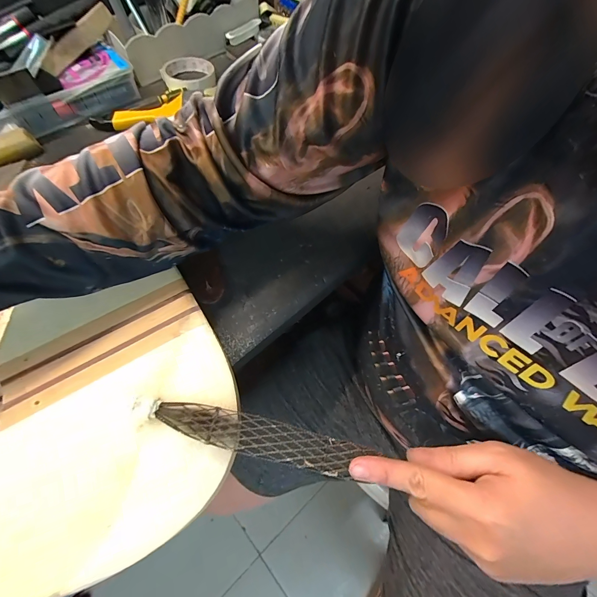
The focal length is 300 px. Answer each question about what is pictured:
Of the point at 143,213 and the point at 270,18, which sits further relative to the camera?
the point at 270,18

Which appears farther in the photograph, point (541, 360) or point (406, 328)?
point (406, 328)

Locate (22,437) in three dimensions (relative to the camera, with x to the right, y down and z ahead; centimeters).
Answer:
(-21.4, 10.8, 23.1)

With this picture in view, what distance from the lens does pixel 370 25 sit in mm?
169

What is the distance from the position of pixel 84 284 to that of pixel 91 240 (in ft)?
0.163

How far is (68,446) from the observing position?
23.0 cm

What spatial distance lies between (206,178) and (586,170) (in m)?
0.241

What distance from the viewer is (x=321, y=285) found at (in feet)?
1.116

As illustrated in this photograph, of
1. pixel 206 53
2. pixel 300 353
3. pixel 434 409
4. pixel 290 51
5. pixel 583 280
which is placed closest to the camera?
pixel 583 280

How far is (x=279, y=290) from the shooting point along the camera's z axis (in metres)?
0.336

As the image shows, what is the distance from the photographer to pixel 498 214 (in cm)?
18.7

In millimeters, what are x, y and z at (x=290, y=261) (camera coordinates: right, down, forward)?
(-10, -45, 357)

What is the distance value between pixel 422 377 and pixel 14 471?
35.2cm

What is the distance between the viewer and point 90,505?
21.2 centimetres

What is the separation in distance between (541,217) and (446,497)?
195mm

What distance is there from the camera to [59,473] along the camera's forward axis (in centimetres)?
22.0

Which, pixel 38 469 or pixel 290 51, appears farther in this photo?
pixel 38 469

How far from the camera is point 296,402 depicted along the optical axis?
0.434 metres

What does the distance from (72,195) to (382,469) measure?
310mm

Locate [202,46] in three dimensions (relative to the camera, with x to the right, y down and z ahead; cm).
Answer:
(-16.9, -44.3, 52.3)

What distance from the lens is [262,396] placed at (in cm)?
44.3

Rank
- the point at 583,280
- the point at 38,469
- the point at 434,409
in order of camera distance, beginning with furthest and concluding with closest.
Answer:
the point at 434,409 > the point at 38,469 > the point at 583,280

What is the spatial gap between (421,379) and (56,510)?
12.60 inches
